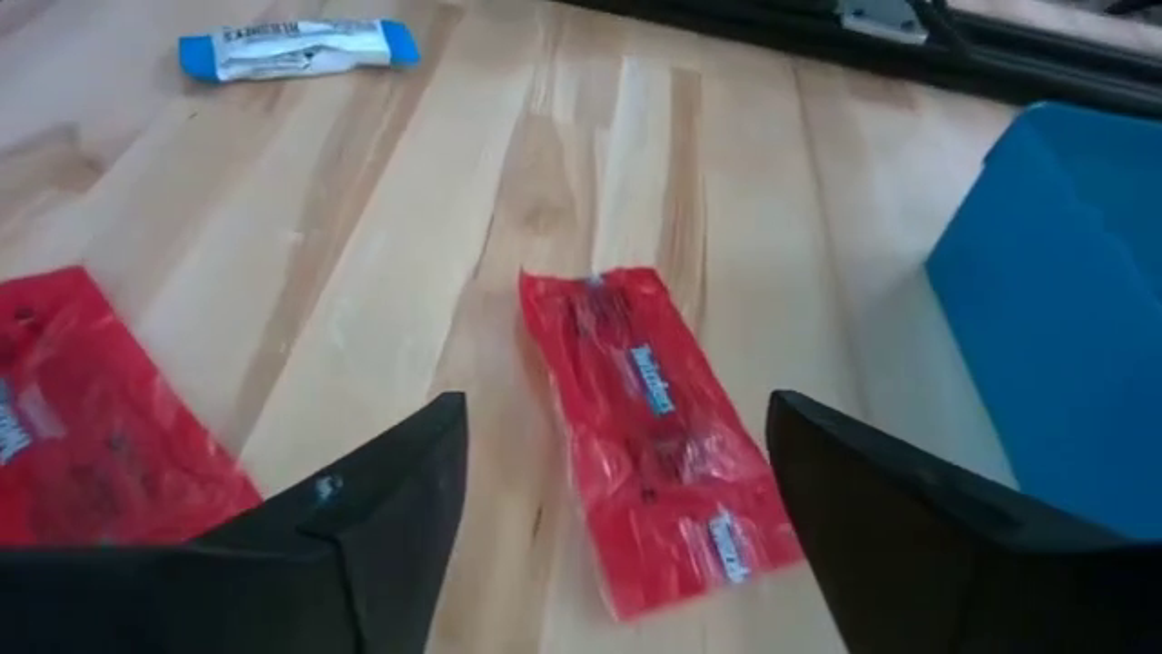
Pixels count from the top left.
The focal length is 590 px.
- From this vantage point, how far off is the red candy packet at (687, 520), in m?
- roughly 0.164 m
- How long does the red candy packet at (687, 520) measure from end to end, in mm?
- roughly 109 mm
